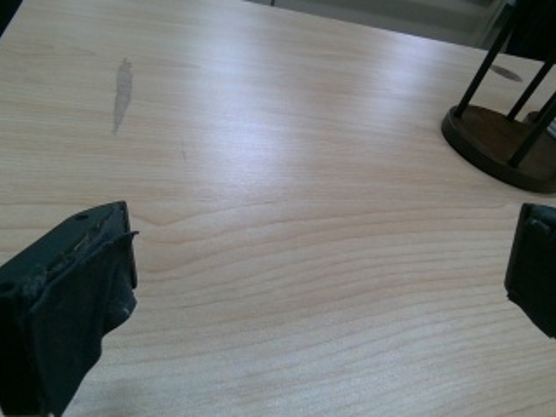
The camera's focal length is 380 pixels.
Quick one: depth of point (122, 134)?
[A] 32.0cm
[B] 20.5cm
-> [B] 20.5cm
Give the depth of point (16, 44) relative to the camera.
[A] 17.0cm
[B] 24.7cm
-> [B] 24.7cm
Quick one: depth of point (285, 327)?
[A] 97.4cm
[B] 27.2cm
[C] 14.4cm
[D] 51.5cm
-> [C] 14.4cm
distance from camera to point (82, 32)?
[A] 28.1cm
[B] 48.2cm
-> [A] 28.1cm
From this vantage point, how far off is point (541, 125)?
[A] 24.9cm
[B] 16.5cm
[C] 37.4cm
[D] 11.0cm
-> [A] 24.9cm
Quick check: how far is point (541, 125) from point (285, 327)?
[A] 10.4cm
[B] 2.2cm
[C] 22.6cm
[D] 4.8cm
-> [C] 22.6cm
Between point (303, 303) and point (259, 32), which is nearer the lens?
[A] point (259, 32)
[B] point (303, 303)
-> [B] point (303, 303)
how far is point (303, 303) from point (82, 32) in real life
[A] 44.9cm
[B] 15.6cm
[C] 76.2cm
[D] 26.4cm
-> [D] 26.4cm
